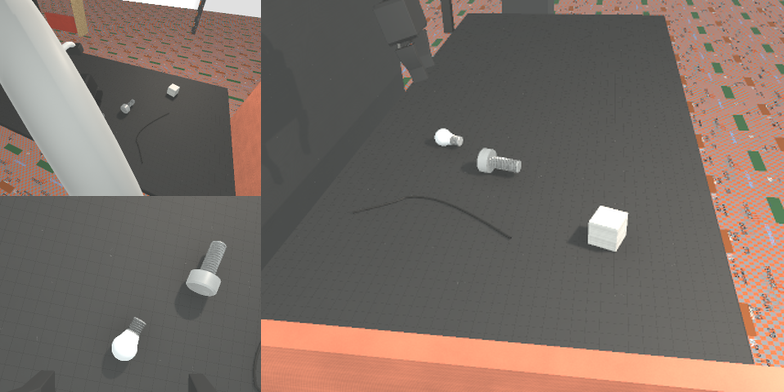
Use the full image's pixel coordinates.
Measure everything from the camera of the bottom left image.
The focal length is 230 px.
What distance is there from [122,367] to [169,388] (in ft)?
0.205

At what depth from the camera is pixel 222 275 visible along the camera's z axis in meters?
0.305

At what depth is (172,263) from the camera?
0.984 feet

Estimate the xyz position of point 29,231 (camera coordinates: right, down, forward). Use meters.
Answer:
(-0.127, -0.079, 0.286)

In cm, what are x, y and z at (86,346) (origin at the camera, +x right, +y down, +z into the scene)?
(-5.2, 6.2, 27.2)

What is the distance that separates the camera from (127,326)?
11.04 inches

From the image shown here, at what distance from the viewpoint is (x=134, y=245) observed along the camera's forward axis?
0.978ft

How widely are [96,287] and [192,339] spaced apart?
0.448 ft

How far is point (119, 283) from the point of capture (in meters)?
0.288

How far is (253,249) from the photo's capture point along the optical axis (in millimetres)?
316

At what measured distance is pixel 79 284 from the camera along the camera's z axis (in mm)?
282

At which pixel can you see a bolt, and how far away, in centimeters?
(205, 276), 26.2 centimeters

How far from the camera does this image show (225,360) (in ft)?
0.941

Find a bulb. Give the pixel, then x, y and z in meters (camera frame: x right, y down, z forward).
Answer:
[127,341], at (-0.003, 0.052, 0.251)
